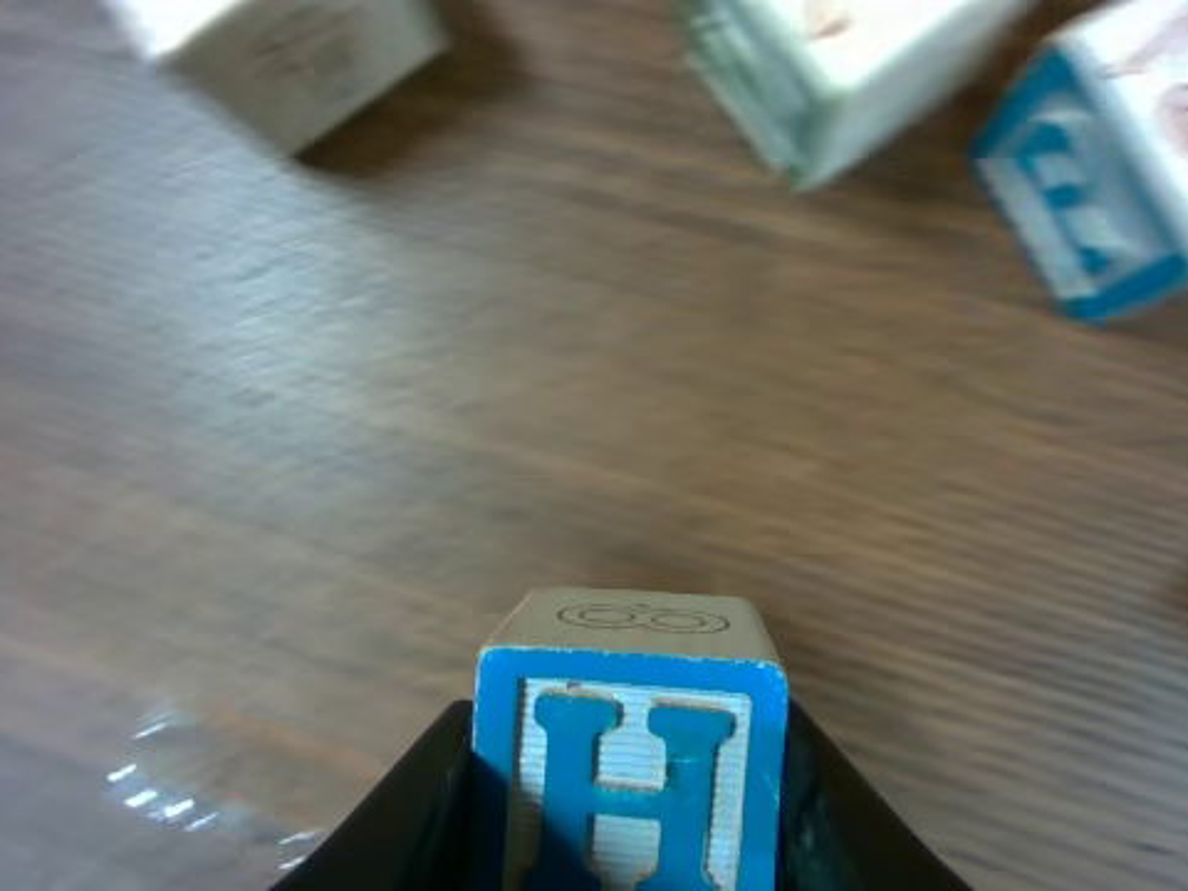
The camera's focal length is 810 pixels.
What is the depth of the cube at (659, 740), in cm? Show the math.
Real size ≈ 3.0 cm
Edges: (473, 740), (783, 740)
Size in the image = 783 − 473 = 310 px
Depth = focal length × real size ÷ size in the image = 810 × 3.0 ÷ 310 = 7.8 cm
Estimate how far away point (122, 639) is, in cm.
12.0
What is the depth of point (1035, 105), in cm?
9.4
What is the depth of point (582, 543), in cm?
11.5
